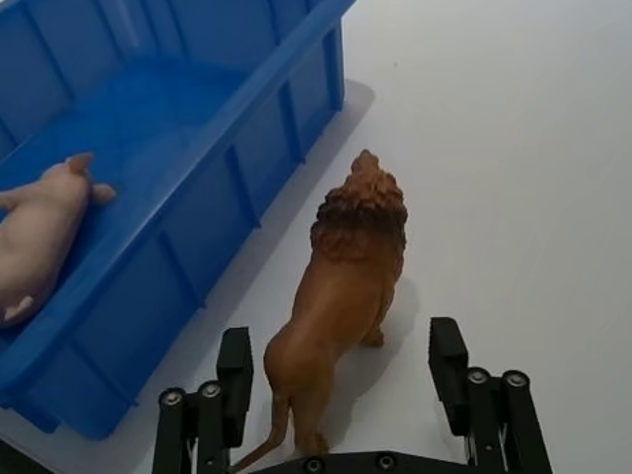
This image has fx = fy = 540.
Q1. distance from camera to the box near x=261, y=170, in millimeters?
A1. 245

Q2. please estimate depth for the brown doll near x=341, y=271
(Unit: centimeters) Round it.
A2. 18

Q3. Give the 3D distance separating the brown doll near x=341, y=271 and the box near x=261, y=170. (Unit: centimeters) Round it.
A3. 9

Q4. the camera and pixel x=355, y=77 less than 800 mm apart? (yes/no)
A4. Yes.

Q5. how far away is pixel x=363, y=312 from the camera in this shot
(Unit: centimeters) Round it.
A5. 18

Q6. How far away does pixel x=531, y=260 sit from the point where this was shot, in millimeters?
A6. 235

